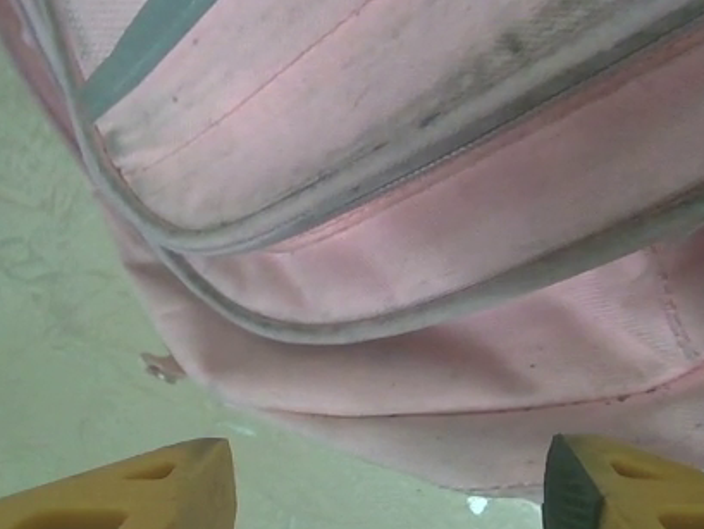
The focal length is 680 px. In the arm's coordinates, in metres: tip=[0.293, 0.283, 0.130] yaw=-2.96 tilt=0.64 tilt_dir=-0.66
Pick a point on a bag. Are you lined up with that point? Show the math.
Bag: at (336, 24)
Spot straight below the gripper: (577, 337)
Offset right in the picture ≈ -0.025 m
Offset up in the picture ≈ 0.071 m
Picture right, in the arm's axes = (cos(yaw), sin(yaw)) = (cos(-2.96), sin(-2.96)) = (-0.984, -0.181)
Picture up, in the arm's axes = (-sin(yaw), cos(yaw)) = (0.181, -0.984)
Move = offset right * picture right + offset up * picture up = -0.025 * (-0.984, -0.181) + 0.071 * (0.181, -0.984) = (0.037, -0.065) m
New position = tip + move = (0.293, 0.283) + (0.037, -0.065) = (0.330, 0.218) m
Distance to move = sqrt(0.037^2 + (-0.065)^2) = 0.075 m
Lined up (within 0.02 m)? 0.075 >= 0.02, so no
